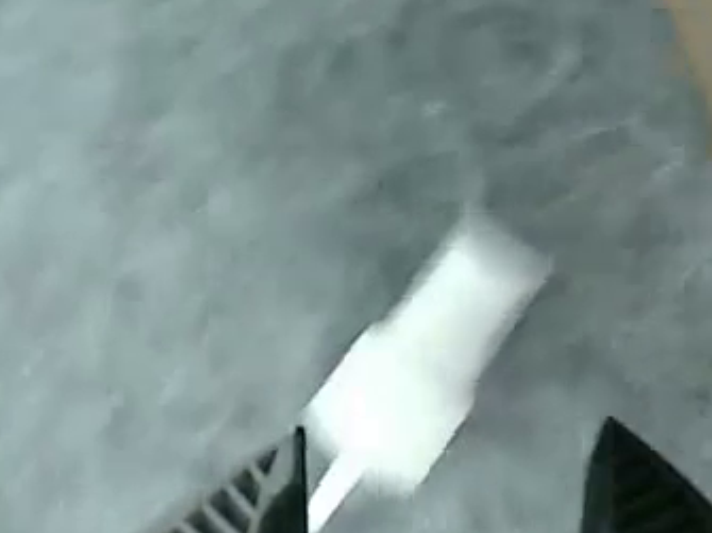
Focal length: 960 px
the spot at pixel x=15, y=143 / the grey carpet at x=54, y=94 distance: 0.012 meters.
straight-line distance the spot at pixel x=430, y=453 to the spot at pixel x=496, y=442: 0.012 meters.
the spot at pixel x=430, y=453 depth (from camera): 0.172 meters.
est. distance the spot at pixel x=387, y=483 to the spot at pixel x=79, y=30: 0.104 meters.
range the spot at pixel x=18, y=139 to the spot at pixel x=385, y=130: 0.073 meters.
the grey carpet at x=54, y=94 range from camera: 0.193 meters.
sensor-to-spot at pixel x=496, y=442 distance: 0.169 meters.
the spot at pixel x=15, y=143 depth from viewpoint: 0.194 meters.
